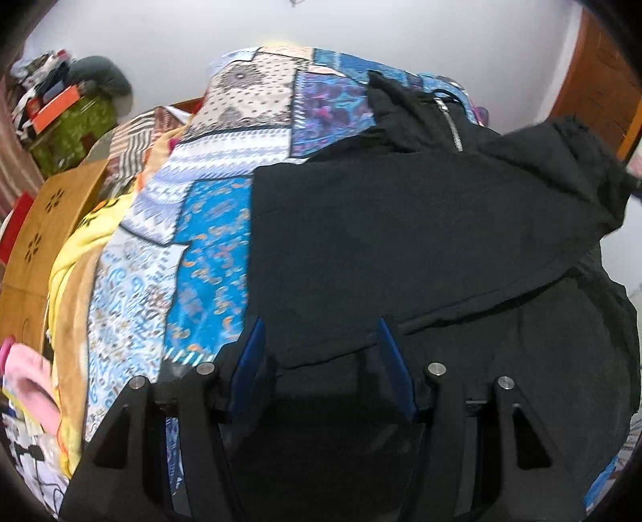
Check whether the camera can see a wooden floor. no
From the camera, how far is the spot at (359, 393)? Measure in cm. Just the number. 15.0
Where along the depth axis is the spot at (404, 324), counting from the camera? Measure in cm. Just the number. 16.8
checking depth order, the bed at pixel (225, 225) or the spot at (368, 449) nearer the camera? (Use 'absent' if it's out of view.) spot at (368, 449)
